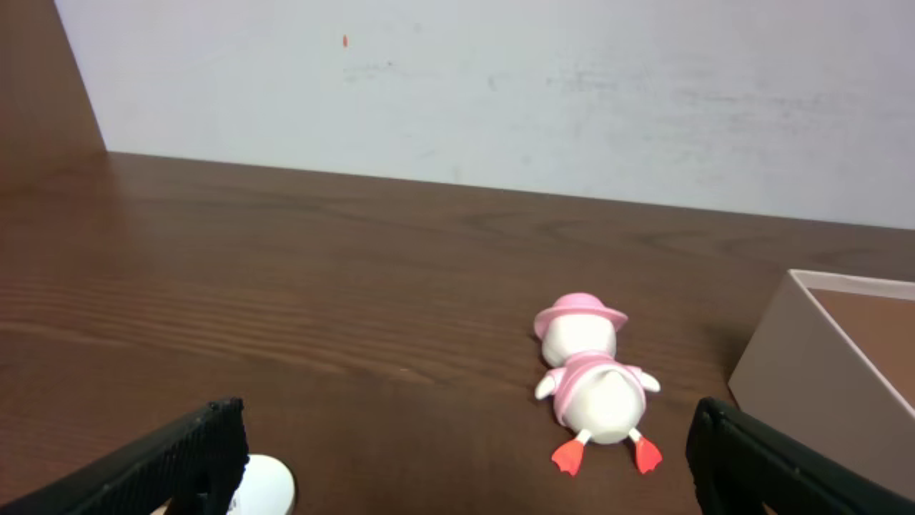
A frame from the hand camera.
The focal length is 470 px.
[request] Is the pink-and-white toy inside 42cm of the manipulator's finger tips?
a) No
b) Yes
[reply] b
